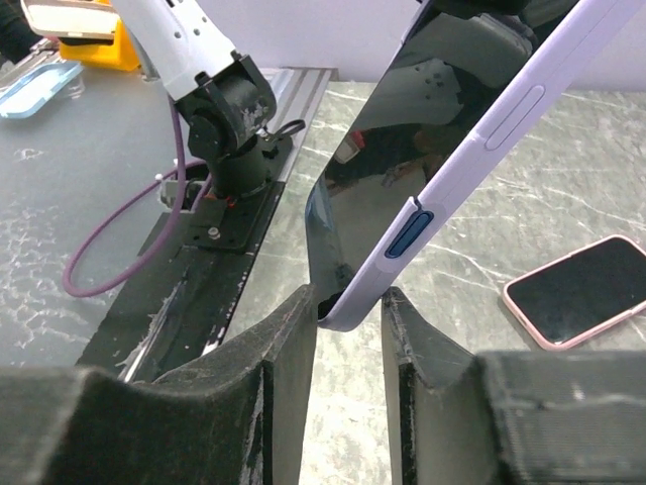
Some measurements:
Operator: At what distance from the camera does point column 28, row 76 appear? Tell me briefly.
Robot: That's 758 millimetres.
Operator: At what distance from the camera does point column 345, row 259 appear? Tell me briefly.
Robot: That's 150 millimetres.
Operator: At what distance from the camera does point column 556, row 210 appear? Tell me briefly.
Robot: That's 459 millimetres.
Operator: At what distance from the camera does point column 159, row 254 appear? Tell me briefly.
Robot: That's 480 millimetres.
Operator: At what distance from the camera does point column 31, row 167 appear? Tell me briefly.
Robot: That's 621 millimetres.
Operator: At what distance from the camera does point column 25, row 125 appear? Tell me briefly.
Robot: That's 695 millimetres.
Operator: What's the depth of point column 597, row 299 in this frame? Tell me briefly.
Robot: It's roughly 367 millimetres from the lens.
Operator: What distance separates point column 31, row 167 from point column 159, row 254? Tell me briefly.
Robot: It's about 282 millimetres.
